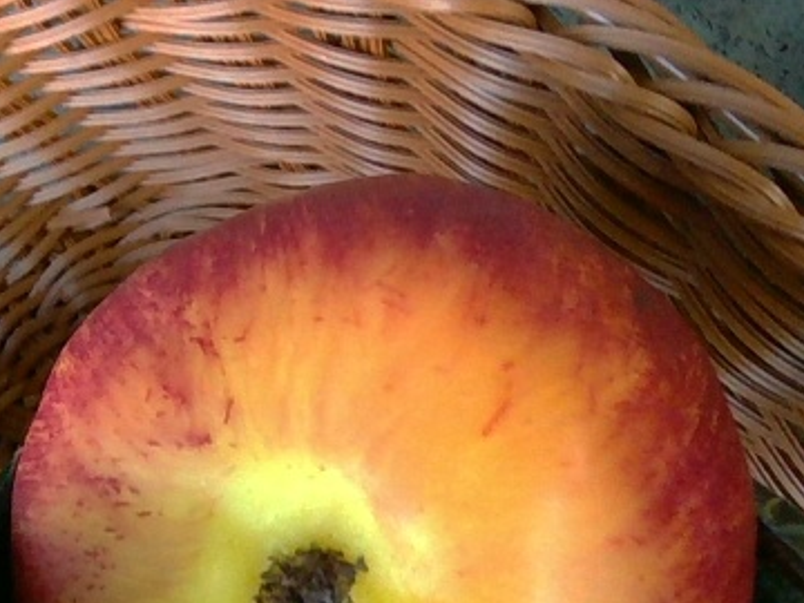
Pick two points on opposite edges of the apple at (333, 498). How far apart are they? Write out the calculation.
Real size ≈ 6.4 cm
Endpoints: (14, 498), (751, 498)
Size in pixels = 751 - 14 = 737 px
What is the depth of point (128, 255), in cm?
19.5
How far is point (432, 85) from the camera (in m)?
0.144
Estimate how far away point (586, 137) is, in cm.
12.9
